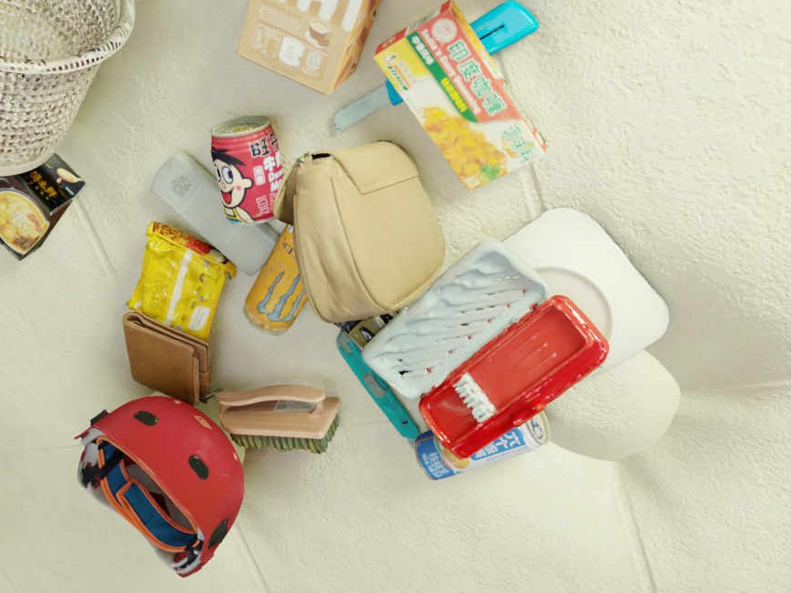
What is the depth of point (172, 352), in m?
0.967
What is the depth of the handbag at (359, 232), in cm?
73.8
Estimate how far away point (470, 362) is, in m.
0.774
